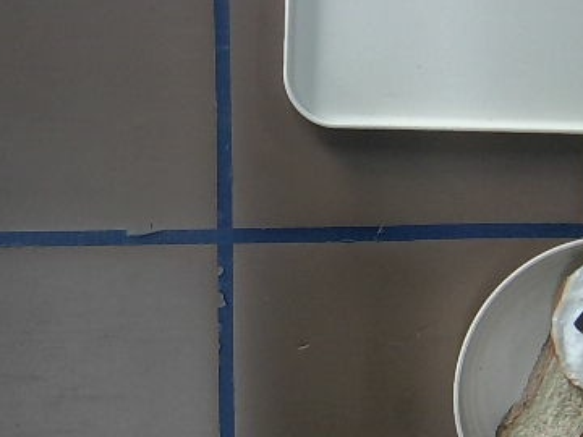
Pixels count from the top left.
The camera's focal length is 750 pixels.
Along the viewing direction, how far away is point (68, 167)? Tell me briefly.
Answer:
Depth: 48 cm.
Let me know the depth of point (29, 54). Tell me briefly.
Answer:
Point (29, 54) sits about 48 cm away.
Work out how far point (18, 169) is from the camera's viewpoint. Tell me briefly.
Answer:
48 cm from the camera.
